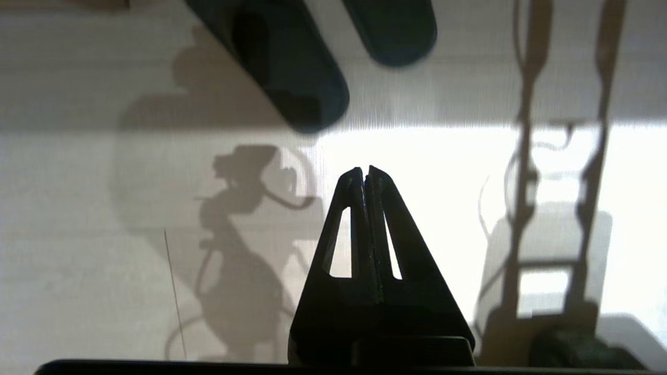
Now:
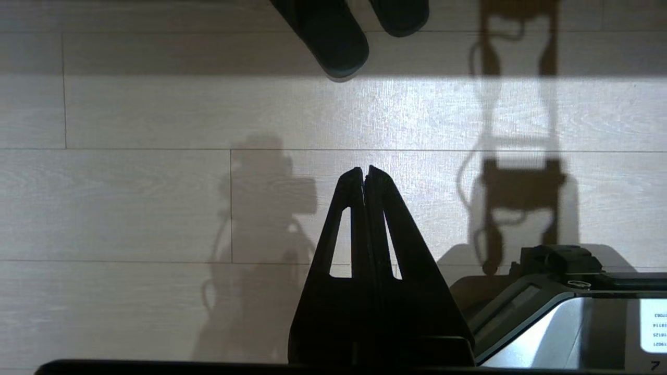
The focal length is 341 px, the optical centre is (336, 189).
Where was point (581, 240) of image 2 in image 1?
[602, 313]
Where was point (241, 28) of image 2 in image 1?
[156, 58]
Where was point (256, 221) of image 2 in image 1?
[209, 315]
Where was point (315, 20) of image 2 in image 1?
[267, 50]
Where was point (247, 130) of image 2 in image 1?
[184, 205]
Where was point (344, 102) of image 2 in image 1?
[316, 164]
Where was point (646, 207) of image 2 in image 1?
out of view
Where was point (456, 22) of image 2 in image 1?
[474, 46]
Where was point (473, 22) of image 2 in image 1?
[499, 45]
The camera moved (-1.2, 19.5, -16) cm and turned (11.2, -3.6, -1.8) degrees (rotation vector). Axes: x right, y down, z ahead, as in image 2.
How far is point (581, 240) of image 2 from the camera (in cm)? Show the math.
In image 1: (602, 313)
Lens distortion: small
Without the rotation = (602, 313) rotated by (-11.2, 3.6, 1.8) degrees = (664, 416)
Disparity in y = 416 - 240 = 176 px
Pixels from centre = 416 - 189 = 227 px
Depth = (focal length · move down - pixels from centre · move ahead) / disparity = (341 · 19.5 - 227 · (-16)) / 176 = (6649.5 - (-3632)) / 176 = 10281.5 / 176 = 58.4 cm
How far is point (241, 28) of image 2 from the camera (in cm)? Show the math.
In image 1: (156, 58)
Lens distortion: small
Without the rotation = (156, 58) rotated by (-11.2, 3.6, 1.8) degrees = (194, 128)
Disparity in y = 128 - 28 = 100 px
Pixels from centre = 128 - 189 = -61 px
Depth = (focal length · move down - pixels from centre · move ahead) / disparity = (341 · 19.5 - (-61) · (-16)) / 100 = (6649.5 - 976) / 100 = 5673.5 / 100 = 56.7 cm
